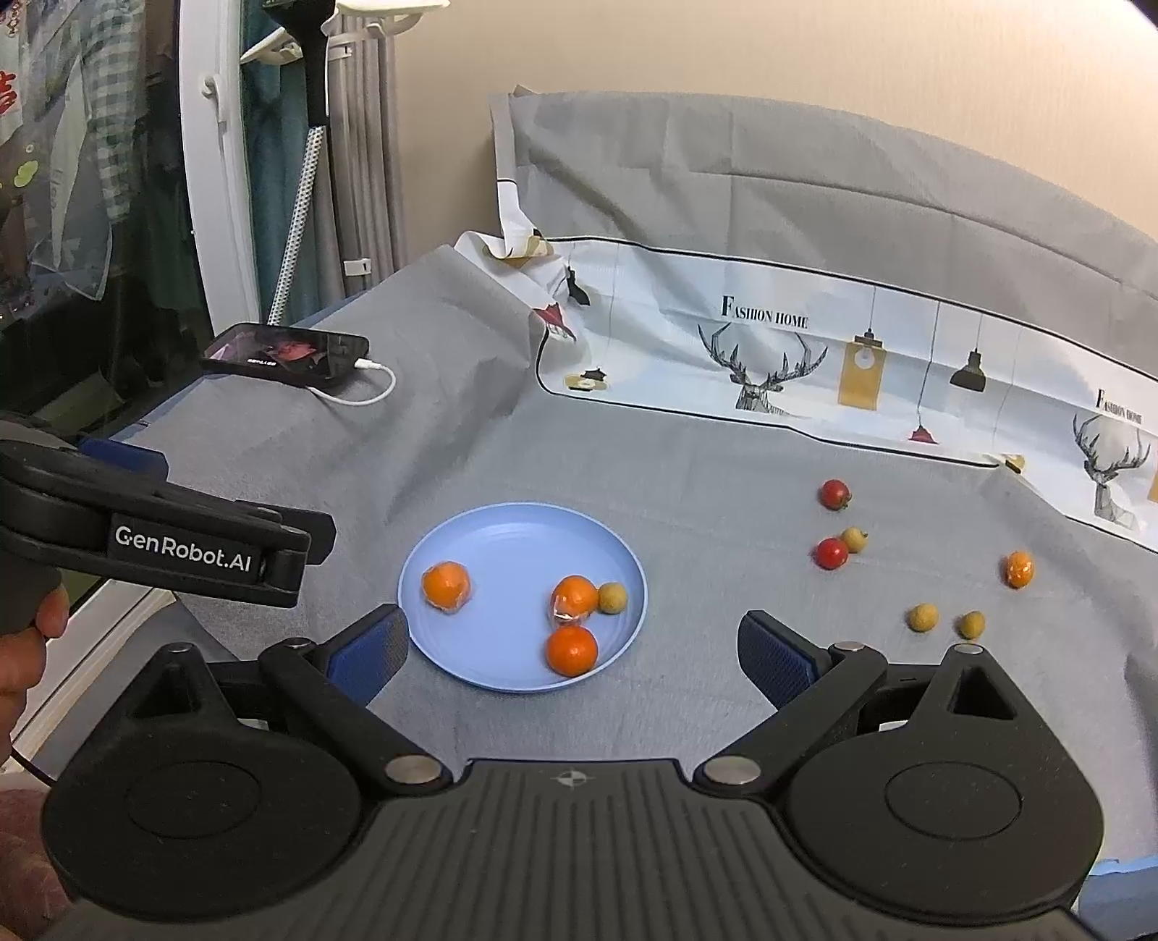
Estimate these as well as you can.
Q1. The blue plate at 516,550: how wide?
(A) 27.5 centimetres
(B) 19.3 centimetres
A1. B

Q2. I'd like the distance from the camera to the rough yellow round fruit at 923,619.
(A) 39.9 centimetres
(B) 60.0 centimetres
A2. A

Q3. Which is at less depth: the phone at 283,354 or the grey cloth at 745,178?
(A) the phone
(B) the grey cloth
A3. A

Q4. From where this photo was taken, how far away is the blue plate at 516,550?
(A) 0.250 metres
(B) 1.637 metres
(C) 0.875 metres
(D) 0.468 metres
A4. D

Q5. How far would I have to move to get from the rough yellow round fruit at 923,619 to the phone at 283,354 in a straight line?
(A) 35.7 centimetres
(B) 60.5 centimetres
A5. B

